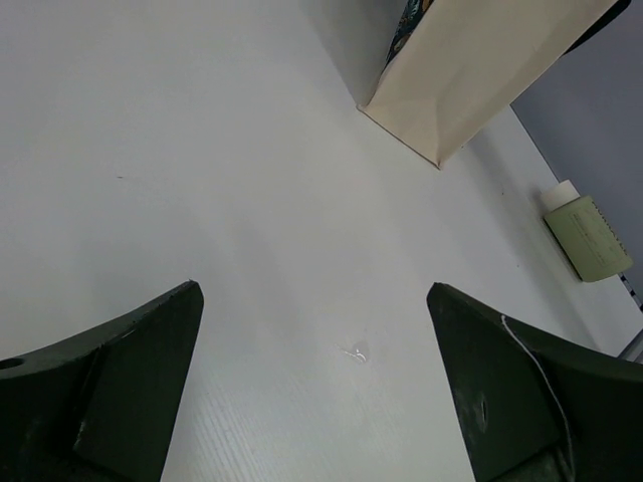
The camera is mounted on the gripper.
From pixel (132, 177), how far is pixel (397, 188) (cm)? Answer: 31.0 cm.
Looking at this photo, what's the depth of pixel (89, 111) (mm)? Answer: 362 mm.
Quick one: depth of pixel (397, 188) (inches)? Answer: 20.0 in.
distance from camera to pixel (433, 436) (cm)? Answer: 38.8 cm.
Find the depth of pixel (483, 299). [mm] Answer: 497 mm.
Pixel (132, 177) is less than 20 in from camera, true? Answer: Yes.
